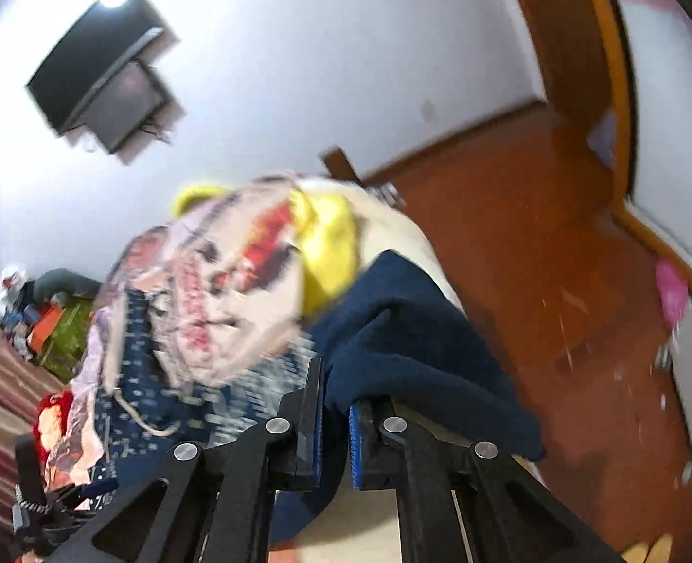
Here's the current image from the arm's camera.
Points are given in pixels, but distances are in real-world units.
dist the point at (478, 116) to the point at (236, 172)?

1.4 metres

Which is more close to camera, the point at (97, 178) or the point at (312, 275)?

The point at (312, 275)

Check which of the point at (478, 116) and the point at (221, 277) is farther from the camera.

The point at (478, 116)

